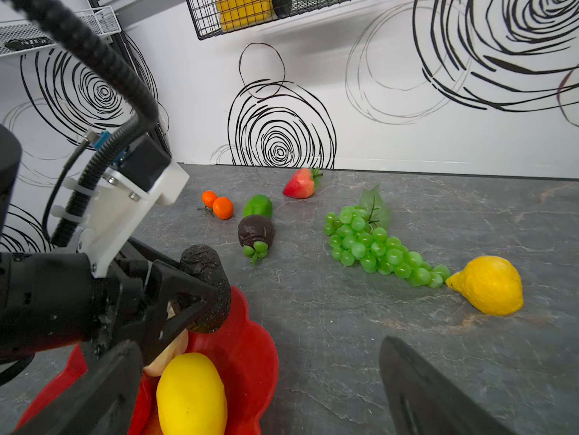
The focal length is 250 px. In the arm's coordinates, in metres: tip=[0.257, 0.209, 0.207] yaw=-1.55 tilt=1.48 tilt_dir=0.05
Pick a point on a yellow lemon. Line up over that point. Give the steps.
Yellow lemon: at (487, 282)
Where the gripper would land: below the picture
Gap right in the picture: about 0.206 m
Gap up in the picture: about 0.127 m
Picture right, in the arm's axes = (cos(yaw), sin(yaw)) = (cos(-1.55), sin(-1.55)) = (0.021, -1.000)
Picture up, in the arm's axes = (-sin(yaw), cos(yaw)) = (1.000, 0.021)
Move = gap right * picture right + gap up * picture up = 0.206 * (0.021, -1.000) + 0.127 * (1.000, 0.021) = (0.131, -0.203) m
New position = tip + move = (0.257, 0.209) + (0.131, -0.203) = (0.388, 0.006) m
Distance to move = sqrt(0.131^2 + (-0.203)^2) = 0.242 m
Lined up already (within 0.02 m)? 0.242 >= 0.02, so no
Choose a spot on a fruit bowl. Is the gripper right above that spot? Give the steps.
Fruit bowl: at (241, 350)
Where the gripper would land: below the picture
Gap right in the picture: about -0.060 m
Gap up in the picture: about 0.104 m
Picture right, in the arm's axes = (cos(yaw), sin(yaw)) = (cos(-1.55), sin(-1.55)) = (0.021, -1.000)
Picture up, in the arm's axes = (-sin(yaw), cos(yaw)) = (1.000, 0.021)
Move = gap right * picture right + gap up * picture up = -0.060 * (0.021, -1.000) + 0.104 * (1.000, 0.021) = (0.103, 0.062) m
New position = tip + move = (0.257, 0.209) + (0.103, 0.062) = (0.360, 0.271) m
Distance to move = sqrt(0.103^2 + 0.062^2) = 0.120 m
Lined up (within 0.02 m)? 0.120 >= 0.02, so no
